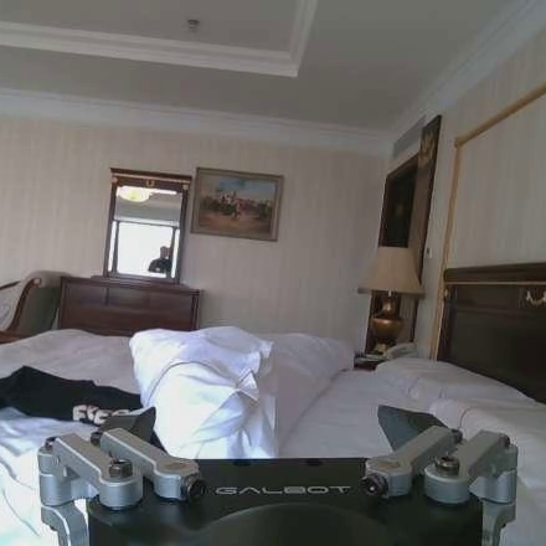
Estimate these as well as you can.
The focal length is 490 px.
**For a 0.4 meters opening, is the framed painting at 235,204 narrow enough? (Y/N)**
N

